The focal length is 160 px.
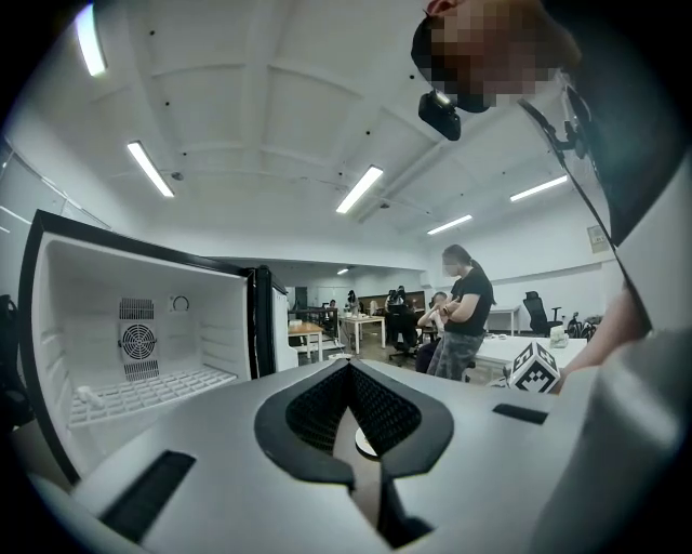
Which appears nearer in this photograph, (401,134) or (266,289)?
(266,289)

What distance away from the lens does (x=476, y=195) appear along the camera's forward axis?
3.070 meters

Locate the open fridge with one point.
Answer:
(130, 337)

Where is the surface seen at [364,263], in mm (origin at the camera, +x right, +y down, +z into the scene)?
(509, -427, 4315)

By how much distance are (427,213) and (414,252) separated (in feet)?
4.990

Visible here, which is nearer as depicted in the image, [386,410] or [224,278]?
[386,410]

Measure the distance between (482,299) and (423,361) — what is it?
1032 millimetres

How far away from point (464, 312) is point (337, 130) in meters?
2.938

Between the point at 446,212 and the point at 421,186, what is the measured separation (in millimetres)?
1412

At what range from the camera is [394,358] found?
285.9cm

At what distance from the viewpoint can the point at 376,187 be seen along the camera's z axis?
338.2cm

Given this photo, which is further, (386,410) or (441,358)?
(441,358)

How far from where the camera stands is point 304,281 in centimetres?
461.2

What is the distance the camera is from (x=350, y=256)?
4.155 m

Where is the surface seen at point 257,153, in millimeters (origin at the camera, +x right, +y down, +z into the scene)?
(-1571, -2264, 2281)

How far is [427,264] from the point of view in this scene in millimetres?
5419

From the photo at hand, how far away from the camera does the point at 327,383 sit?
0.084 meters

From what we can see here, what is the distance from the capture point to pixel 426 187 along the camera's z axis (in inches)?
123.37
